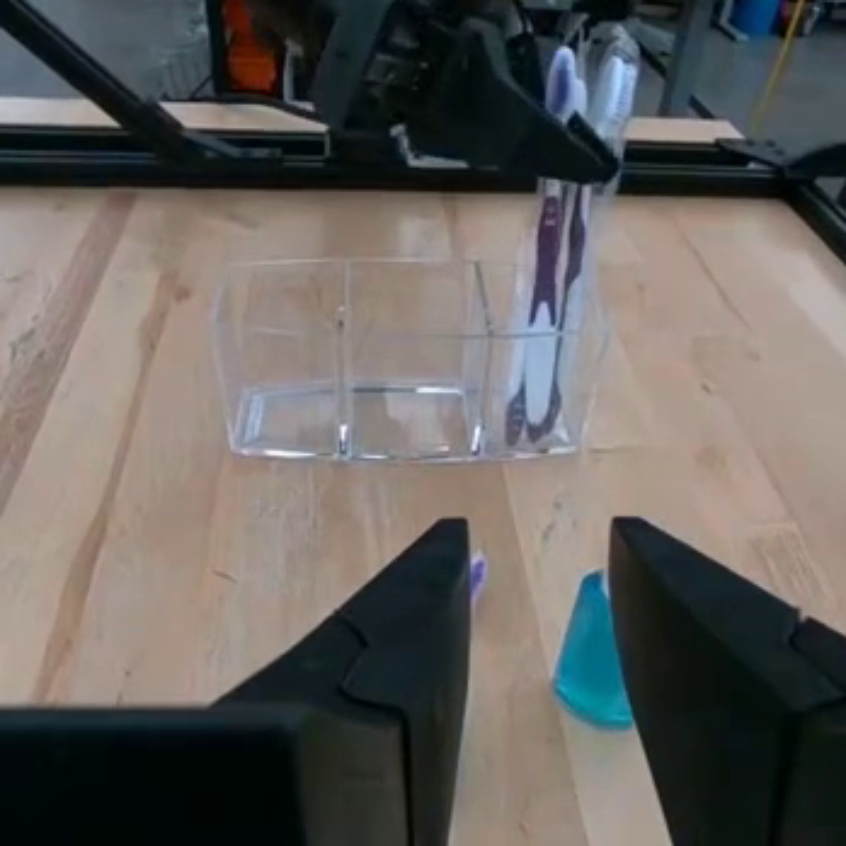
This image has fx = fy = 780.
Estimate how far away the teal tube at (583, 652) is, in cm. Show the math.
Physical size: about 5.2 cm
Edges: (574, 595), (597, 729)
Size in the image = sqrt((597 - 574)^2 + (729 - 595)^2) = 136 px
Distance = focal length * physical size / size in the image = 780 * 5.2 / 136 = 29.8 cm
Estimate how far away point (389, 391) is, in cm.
43.5
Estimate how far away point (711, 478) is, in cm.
40.2
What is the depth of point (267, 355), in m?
0.452
